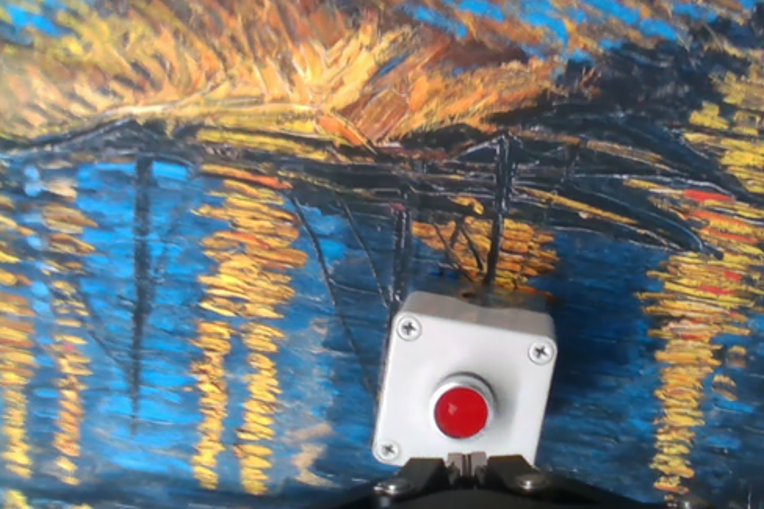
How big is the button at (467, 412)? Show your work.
True span ≈ 2.4 cm
Edges: (434, 412), (489, 412)
Span in pixels = 489 - 434 = 55 px
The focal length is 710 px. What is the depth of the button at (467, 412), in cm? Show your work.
Distance = focal length × true span / span in pixels = 710 × 2.4 / 55 = 31.0 cm
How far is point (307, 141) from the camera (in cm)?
38.3
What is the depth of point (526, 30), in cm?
36.5
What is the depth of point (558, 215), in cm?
38.5
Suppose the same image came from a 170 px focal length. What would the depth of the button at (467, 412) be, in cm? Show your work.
Distance = focal length × true span / span in pixels = 170 × 2.4 / 55 = 7.4 cm
